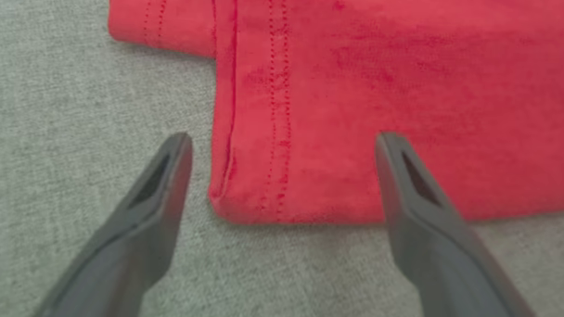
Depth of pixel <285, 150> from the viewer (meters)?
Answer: 0.130 meters
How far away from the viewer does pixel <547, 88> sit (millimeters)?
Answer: 145 millimeters
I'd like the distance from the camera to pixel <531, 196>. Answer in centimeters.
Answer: 14.2 centimeters
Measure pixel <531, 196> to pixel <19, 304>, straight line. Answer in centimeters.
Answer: 14.9 centimeters
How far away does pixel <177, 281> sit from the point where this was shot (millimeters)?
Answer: 115 millimeters
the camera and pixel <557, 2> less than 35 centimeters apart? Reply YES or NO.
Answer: YES
